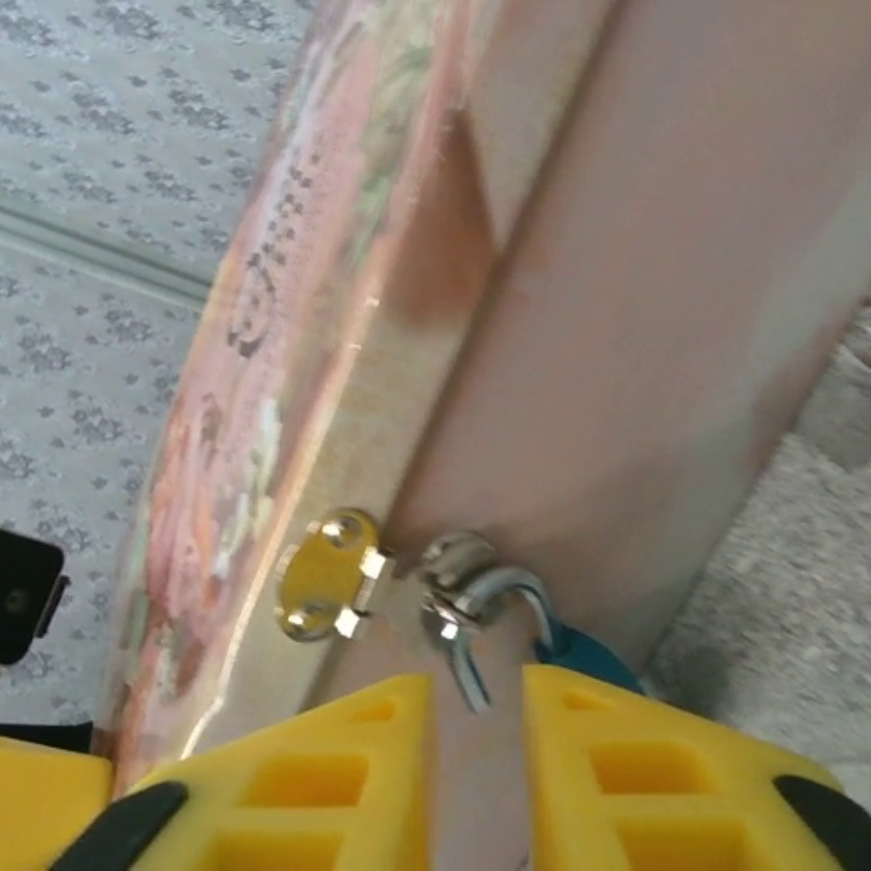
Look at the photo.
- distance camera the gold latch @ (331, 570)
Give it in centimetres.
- Maybe 10.4 centimetres.
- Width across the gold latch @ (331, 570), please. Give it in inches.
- Close to 0.5 inches.
